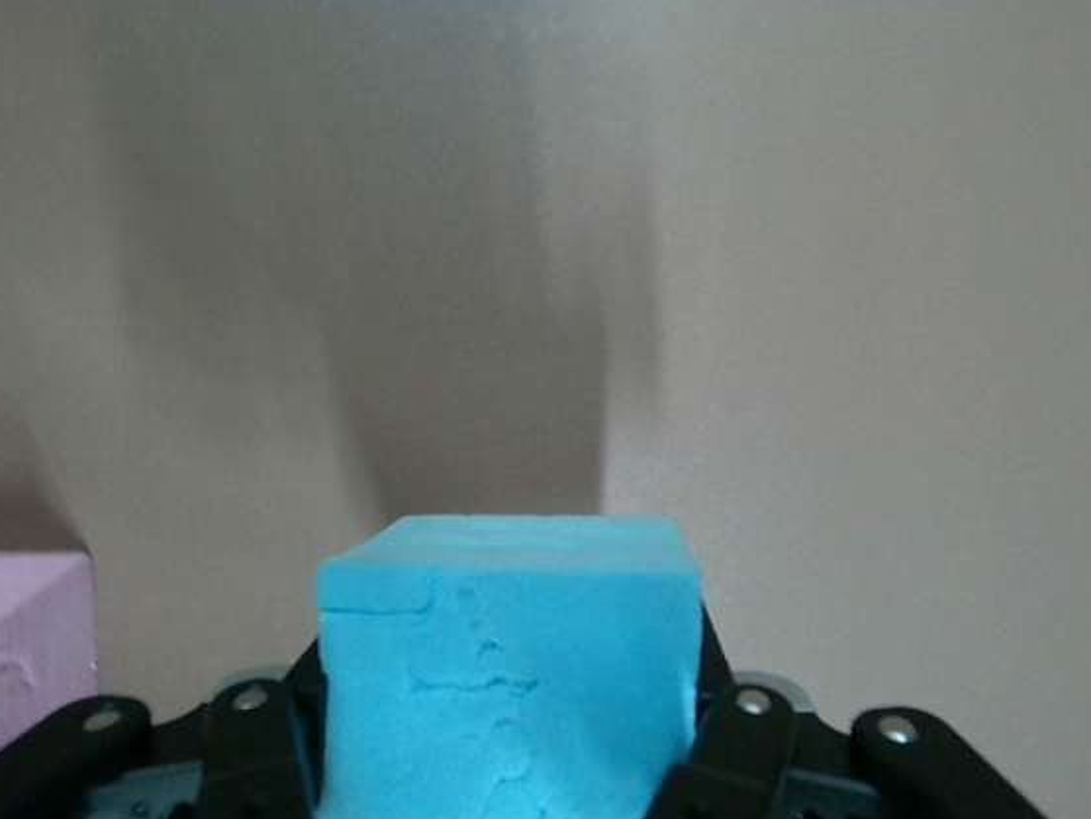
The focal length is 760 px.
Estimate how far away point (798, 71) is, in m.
0.22
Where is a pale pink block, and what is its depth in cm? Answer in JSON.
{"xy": [16, 610], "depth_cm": 18.8}
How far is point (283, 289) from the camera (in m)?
0.21
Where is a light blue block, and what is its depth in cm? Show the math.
Position in the image: (510, 659)
Opposite edges: (326, 671), (696, 671)
Span in pixels = 696 - 326 = 370 px
True span ≈ 5.8 cm
Depth = focal length · true span / span in pixels = 760 · 5.8 / 370 = 11.9 cm
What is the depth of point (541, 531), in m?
0.15
